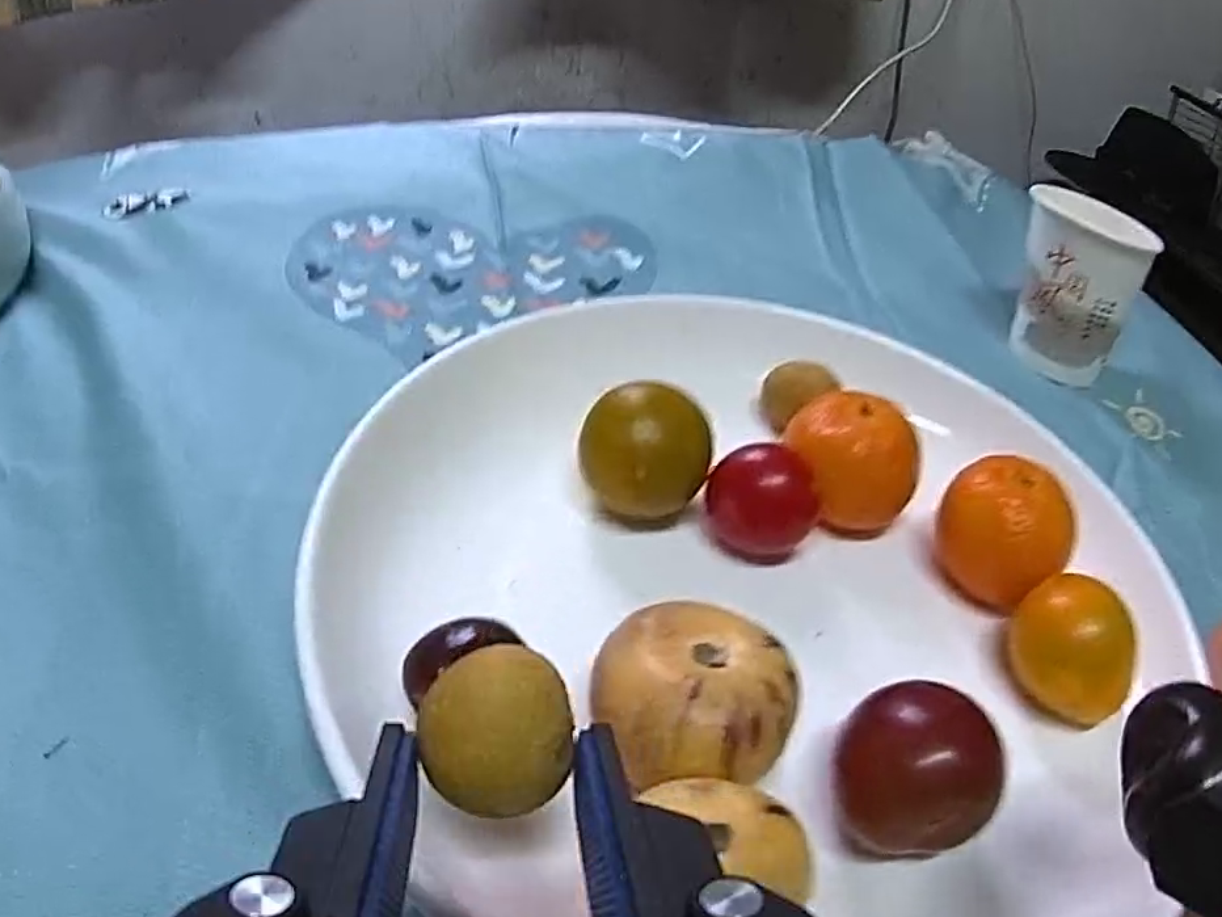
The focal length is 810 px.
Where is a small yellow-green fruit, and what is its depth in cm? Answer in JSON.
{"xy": [493, 724], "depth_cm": 11.3}
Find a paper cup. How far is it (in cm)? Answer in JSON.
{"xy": [1083, 285], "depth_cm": 28.0}
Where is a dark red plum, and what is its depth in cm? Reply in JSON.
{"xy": [918, 764], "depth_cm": 14.3}
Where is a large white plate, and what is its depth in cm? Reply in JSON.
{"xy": [439, 495], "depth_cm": 22.6}
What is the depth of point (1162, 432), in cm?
28.2
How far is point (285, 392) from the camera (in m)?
0.28
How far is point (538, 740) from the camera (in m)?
0.11
